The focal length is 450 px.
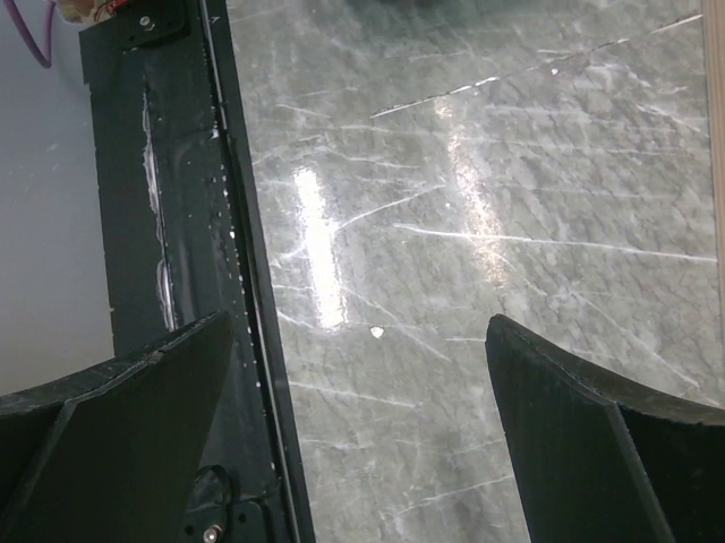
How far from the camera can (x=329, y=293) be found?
33.6 cm

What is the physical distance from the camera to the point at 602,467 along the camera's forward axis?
0.243 ft

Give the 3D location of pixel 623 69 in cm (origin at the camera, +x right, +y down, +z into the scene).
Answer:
(19.2, -15.3, 33.6)

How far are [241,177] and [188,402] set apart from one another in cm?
28.9

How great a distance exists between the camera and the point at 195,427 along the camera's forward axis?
0.121 meters

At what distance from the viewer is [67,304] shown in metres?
0.373

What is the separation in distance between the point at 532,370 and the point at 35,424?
9.7 centimetres

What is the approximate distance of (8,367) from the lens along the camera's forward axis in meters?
0.370

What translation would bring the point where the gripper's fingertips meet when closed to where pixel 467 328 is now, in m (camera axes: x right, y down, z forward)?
(0.072, 0.023, 0.163)

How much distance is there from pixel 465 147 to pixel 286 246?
15.9cm

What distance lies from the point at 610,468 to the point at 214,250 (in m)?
0.337

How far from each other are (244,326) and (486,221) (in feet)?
0.654

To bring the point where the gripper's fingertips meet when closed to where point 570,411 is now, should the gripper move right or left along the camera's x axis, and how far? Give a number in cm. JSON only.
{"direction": "right", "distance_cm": 4.4}

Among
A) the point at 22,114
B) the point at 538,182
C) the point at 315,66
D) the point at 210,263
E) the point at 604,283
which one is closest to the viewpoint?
the point at 604,283

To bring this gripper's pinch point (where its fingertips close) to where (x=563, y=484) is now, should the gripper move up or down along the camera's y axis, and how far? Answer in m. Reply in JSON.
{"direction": "down", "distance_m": 0.025}

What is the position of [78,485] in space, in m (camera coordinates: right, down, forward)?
(-0.050, 0.037, 0.074)

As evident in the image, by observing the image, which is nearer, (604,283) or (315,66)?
(604,283)

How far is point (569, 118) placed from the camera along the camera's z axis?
33.4 centimetres

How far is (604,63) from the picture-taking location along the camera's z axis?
34.0 cm

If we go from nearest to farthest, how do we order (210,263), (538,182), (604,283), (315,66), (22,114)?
(604,283) → (538,182) → (210,263) → (315,66) → (22,114)

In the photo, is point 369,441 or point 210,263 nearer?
point 369,441

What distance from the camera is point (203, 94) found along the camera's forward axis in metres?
0.400

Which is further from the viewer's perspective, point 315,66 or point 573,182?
point 315,66

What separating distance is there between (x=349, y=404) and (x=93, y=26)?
1.463ft

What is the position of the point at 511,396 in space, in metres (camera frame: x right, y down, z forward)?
(0.039, 0.035, 0.123)

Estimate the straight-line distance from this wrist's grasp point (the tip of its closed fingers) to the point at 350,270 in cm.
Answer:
18.9

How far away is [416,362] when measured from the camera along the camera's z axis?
0.313m
